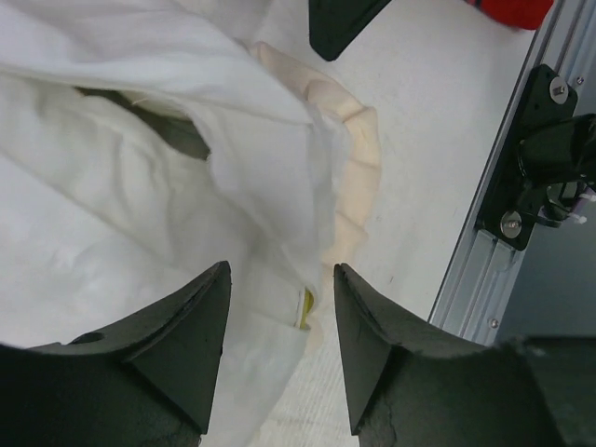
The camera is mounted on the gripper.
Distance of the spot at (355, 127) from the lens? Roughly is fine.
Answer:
around 32 cm
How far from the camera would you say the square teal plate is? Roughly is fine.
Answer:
square teal plate not visible
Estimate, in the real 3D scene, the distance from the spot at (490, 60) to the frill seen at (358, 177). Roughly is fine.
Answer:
around 20 cm
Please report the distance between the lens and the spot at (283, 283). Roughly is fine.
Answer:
around 20 cm
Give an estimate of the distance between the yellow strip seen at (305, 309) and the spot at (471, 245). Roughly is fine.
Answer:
around 23 cm
